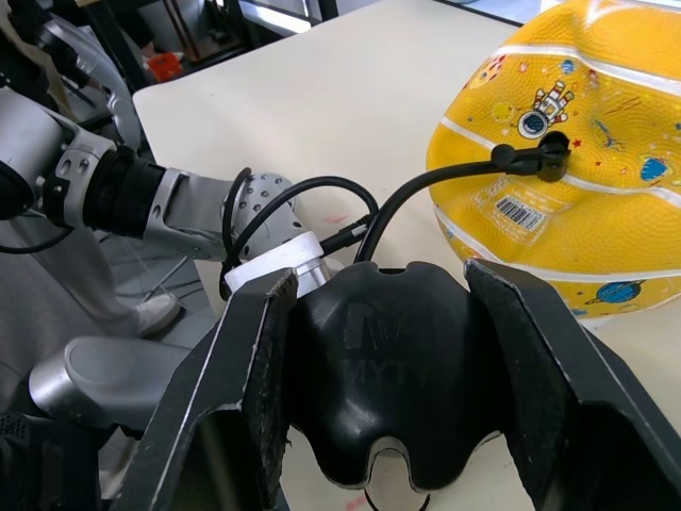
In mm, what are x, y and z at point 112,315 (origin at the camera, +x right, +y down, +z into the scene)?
(-571, 158, 1020)

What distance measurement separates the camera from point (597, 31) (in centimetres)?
19.9

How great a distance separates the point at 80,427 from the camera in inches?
14.68

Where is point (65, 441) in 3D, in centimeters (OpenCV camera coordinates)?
(-22.7, 15.5, 33.5)

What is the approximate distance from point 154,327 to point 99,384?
0.863 m

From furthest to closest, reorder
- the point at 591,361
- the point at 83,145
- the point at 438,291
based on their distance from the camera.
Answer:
the point at 83,145 > the point at 438,291 > the point at 591,361

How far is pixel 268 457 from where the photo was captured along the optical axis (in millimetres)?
66

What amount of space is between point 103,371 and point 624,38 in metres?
0.470

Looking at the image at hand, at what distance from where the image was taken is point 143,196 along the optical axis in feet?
0.942

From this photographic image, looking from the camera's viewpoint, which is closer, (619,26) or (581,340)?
(581,340)

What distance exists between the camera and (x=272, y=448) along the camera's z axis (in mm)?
69

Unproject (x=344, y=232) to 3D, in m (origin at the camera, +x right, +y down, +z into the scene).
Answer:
(0.001, -0.010, 0.225)

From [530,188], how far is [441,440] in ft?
0.649

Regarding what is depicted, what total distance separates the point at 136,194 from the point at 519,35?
0.869 ft

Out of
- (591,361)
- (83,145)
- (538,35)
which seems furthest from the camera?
(83,145)

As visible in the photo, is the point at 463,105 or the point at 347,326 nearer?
the point at 347,326

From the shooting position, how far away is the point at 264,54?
716mm

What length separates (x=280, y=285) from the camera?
87mm

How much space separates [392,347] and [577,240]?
0.568 feet

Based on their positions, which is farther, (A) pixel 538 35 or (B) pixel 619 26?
(A) pixel 538 35

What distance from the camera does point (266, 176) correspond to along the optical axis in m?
0.304

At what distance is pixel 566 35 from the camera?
0.216 m

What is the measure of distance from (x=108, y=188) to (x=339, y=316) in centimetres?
26.3
